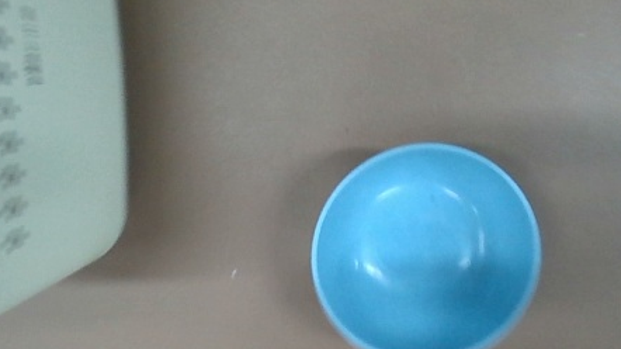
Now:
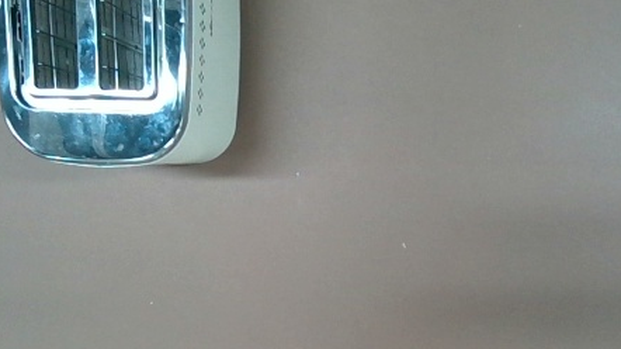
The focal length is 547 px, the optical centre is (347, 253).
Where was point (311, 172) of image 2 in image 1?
[256, 271]
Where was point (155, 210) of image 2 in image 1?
[8, 335]
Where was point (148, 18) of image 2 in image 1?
out of view
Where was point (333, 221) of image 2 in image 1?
[296, 345]
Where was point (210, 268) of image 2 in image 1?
out of view
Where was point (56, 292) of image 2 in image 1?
out of view
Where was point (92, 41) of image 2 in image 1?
out of view
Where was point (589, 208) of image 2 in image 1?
out of view
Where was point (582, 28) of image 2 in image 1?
out of view
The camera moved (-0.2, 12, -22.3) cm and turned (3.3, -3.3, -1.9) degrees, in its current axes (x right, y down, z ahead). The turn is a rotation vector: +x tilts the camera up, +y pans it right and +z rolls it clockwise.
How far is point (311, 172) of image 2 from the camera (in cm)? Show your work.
Match in image 1: (256, 271)
Lens distortion: small
Corrected for the turn = (256, 271) rotated by (-3.3, 3.3, 1.9) degrees = (287, 300)
Parallax in y = 300 - 172 = 128 px
Pixels from centre = 300 - 253 = 47 px
Depth = (focal length * move down - pixels from centre * move ahead) / parallax = (547 * 12 - 47 * (-22.3)) / 128 = (6564 - (-1048.1)) / 128 = 7612.1 / 128 = 59.5 cm
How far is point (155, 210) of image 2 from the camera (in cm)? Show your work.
Match in image 1: (8, 335)
Lens distortion: small
Corrected for the turn = (8, 335) rotated by (-3.3, 3.3, 1.9) degrees = (44, 354)
Parallax in y = 354 - 210 = 144 px
Pixels from centre = 354 - 253 = 101 px
Depth = (focal length * move down - pixels from centre * move ahead) / parallax = (547 * 12 - 101 * (-22.3)) / 144 = (6564 - (-2252.3)) / 144 = 8816.3 / 144 = 61.2 cm
